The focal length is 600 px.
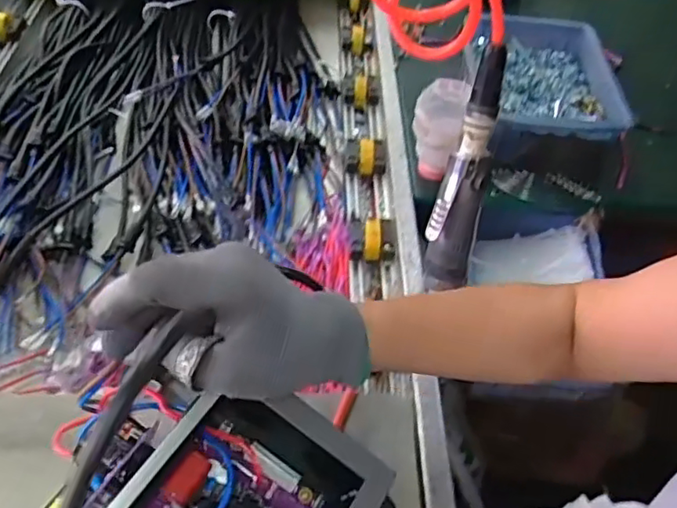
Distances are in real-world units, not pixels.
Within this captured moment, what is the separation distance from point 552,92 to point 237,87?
0.452 metres

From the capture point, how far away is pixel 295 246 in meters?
0.721

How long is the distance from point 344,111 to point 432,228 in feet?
1.231

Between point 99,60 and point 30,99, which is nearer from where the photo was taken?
point 30,99

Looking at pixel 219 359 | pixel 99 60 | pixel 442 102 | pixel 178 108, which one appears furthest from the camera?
pixel 99 60

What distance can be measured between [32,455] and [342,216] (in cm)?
41.8

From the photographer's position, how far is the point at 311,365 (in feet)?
1.120

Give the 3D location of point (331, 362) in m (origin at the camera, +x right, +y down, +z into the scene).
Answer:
(-0.003, 0.062, 0.347)

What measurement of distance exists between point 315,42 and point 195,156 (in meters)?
0.446

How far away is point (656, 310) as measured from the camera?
14.81 inches

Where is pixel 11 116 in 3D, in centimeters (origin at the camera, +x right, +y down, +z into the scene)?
(-42.1, -17.8, 79.7)

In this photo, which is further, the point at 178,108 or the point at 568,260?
the point at 178,108

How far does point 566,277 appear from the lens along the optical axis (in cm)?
68.8

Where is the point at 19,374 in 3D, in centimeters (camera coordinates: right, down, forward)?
(-31.6, 12.0, 61.1)

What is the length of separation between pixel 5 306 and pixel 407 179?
462mm

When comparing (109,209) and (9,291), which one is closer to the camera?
(9,291)

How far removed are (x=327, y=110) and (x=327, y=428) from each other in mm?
655

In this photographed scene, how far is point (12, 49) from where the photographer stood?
3.037 feet

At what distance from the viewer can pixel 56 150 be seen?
2.552 feet

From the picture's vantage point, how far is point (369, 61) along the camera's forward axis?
0.955 metres

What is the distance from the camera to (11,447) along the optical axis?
0.501 metres

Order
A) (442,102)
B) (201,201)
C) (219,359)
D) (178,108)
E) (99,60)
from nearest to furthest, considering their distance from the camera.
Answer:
(219,359)
(442,102)
(201,201)
(178,108)
(99,60)

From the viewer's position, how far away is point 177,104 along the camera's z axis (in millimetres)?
819
